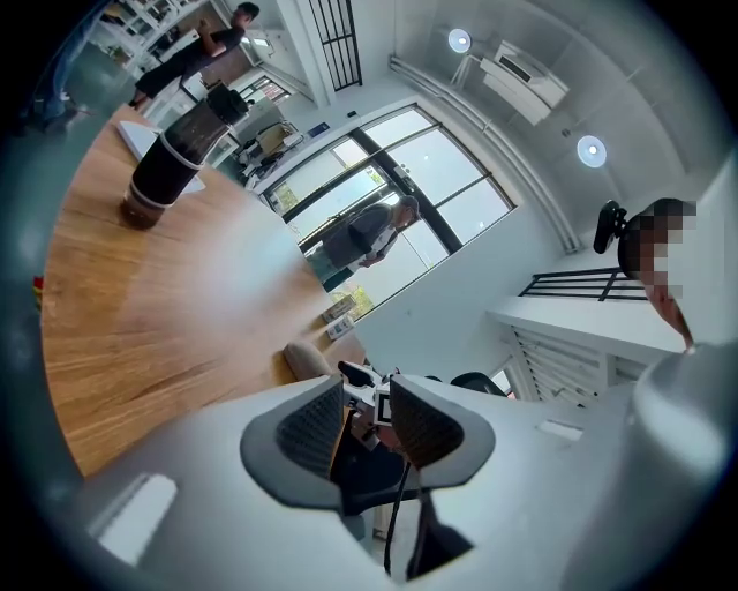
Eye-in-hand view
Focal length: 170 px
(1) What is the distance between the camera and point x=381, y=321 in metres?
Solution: Approx. 2.54 m.
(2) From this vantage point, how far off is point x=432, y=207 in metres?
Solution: Approx. 2.77 m.
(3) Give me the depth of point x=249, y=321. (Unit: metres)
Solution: Approx. 0.31 m.
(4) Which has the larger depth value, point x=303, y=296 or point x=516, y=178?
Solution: Point x=516, y=178.
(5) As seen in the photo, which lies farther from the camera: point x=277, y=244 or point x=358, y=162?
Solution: Point x=358, y=162.
